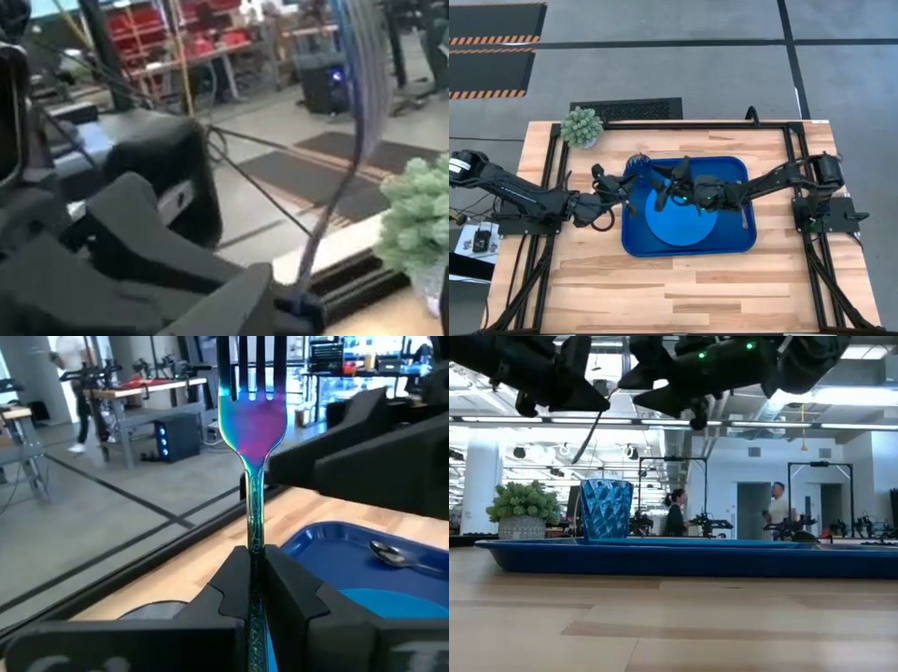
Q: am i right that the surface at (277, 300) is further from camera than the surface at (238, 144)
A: Nope.
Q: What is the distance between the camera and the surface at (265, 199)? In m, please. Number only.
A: 3.04
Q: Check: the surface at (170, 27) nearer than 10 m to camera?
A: Yep.
